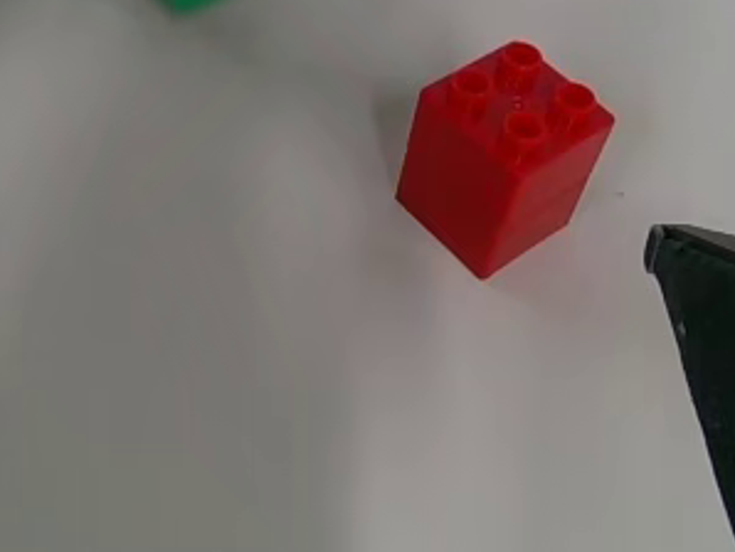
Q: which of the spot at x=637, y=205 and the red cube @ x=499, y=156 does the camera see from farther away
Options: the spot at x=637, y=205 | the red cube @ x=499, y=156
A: the spot at x=637, y=205
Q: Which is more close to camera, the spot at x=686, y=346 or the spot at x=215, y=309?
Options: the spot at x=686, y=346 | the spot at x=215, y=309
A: the spot at x=686, y=346
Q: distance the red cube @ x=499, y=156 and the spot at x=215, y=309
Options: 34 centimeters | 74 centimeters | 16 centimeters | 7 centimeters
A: 7 centimeters
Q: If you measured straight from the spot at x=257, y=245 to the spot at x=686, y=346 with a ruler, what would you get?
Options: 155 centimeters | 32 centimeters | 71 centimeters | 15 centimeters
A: 15 centimeters
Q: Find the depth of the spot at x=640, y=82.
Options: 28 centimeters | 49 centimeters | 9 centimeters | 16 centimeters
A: 28 centimeters
